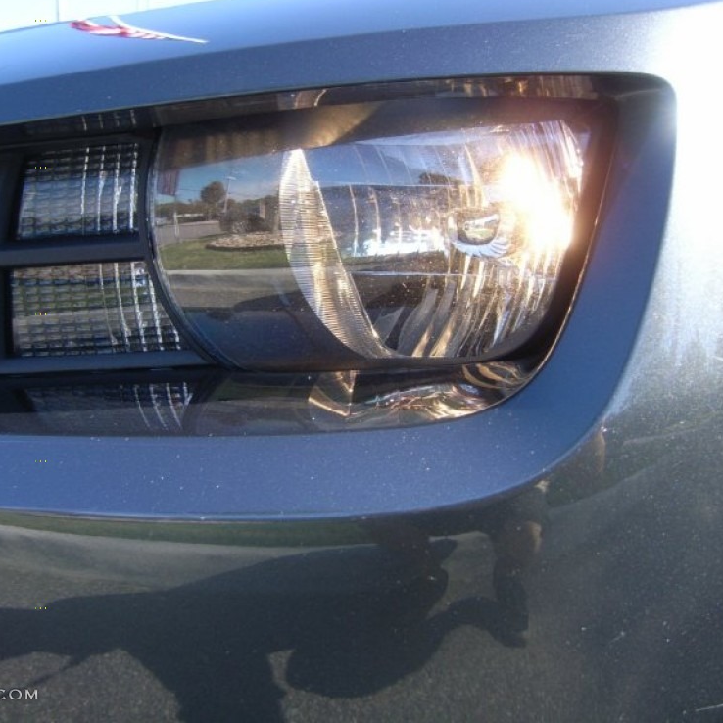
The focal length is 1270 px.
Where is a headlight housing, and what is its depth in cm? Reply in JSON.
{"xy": [379, 222], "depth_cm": 76.3}
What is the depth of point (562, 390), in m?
0.711
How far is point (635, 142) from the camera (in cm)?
72.4
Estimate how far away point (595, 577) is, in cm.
70.1
